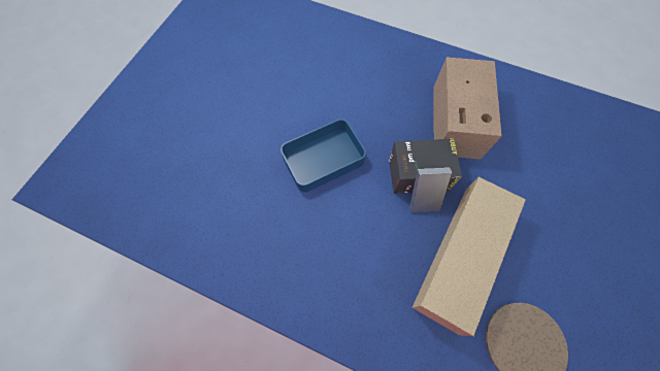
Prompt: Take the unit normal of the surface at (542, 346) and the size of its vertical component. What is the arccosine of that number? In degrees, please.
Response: 0

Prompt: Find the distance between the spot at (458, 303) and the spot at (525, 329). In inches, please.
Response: 4.2

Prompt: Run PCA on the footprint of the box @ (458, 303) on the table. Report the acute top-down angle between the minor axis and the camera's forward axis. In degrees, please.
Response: 60

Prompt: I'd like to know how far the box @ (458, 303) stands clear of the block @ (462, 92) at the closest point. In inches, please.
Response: 2.1

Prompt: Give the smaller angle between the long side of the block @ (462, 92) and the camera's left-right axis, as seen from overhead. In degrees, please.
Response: 84

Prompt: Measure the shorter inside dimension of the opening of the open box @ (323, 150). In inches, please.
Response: 2.7

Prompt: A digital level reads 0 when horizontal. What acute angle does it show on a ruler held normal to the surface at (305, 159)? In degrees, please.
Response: 90

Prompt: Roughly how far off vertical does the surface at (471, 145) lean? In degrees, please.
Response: 0

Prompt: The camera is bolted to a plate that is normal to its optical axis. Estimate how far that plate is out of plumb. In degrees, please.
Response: 68

